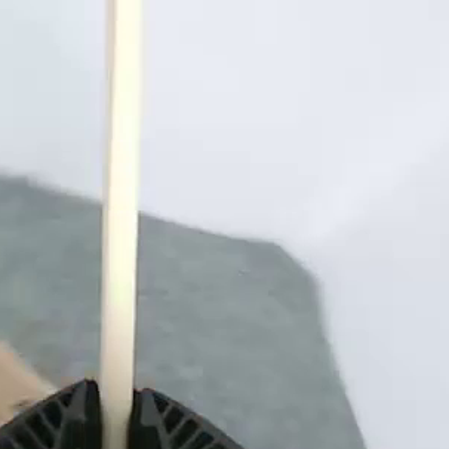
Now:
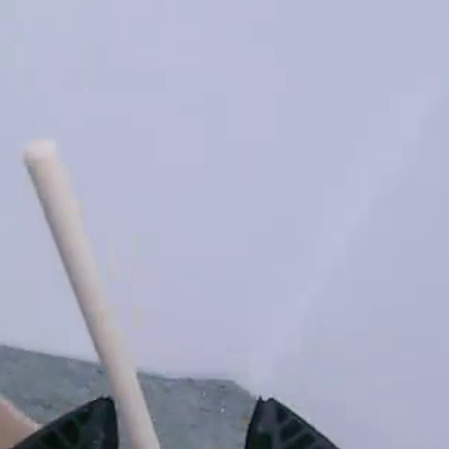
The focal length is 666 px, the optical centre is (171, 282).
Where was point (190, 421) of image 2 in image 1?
[225, 281]
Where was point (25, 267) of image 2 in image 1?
[95, 129]
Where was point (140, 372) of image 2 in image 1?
[190, 230]
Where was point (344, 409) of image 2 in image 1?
[370, 288]
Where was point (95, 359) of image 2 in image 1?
[151, 215]
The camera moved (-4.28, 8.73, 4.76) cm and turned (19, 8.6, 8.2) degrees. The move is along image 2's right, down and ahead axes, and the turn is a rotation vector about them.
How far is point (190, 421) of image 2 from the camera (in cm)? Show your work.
In image 1: (225, 281)
Lens distortion: small
Corrected for the turn = (225, 281) rotated by (-19, -8.6, -8.2) degrees = (140, 509)
Disparity in y = 509 - 421 = 88 px
Pixels from centre = 509 - 282 = 227 px
Depth = (focal length × move down - pixels from centre × move ahead) / disparity = (666 × 8.73 - 227 × 4.76) / 88 = (5814.18 - 1080.52) / 88 = 4733.66 / 88 = 53.8 cm
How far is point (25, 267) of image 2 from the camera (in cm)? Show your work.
In image 1: (95, 129)
Lens distortion: small
Corrected for the turn = (95, 129) rotated by (-19, -8.6, -8.2) degrees = (-13, 371)
Disparity in y = 371 - 267 = 104 px
Pixels from centre = 371 - 282 = 89 px
Depth = (focal length × move down - pixels from centre × move ahead) / disparity = (666 × 8.73 - 89 × 4.76) / 104 = (5814.18 - 423.64) / 104 = 5390.54 / 104 = 51.8 cm
